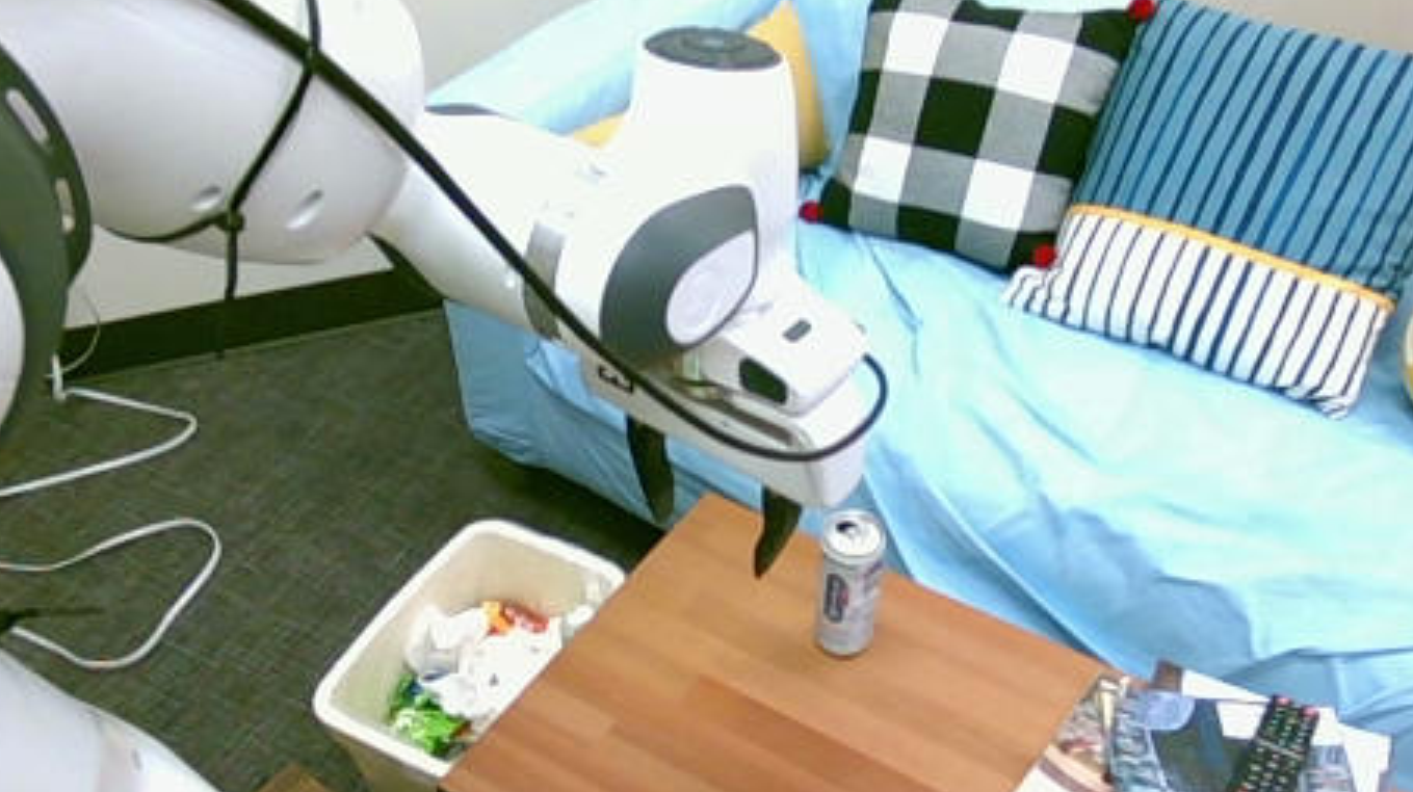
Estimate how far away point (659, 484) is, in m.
0.843
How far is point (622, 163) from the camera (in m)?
0.576
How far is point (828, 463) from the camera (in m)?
0.703
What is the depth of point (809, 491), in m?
0.733
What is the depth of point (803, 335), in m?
0.684
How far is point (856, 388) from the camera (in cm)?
70.7
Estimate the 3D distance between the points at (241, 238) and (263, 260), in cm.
1.9
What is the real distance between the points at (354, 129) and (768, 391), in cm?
35.4
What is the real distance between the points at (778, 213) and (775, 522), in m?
0.211
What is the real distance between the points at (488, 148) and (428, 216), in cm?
4.4
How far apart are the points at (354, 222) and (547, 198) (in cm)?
20.6
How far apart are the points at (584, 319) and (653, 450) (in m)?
0.249
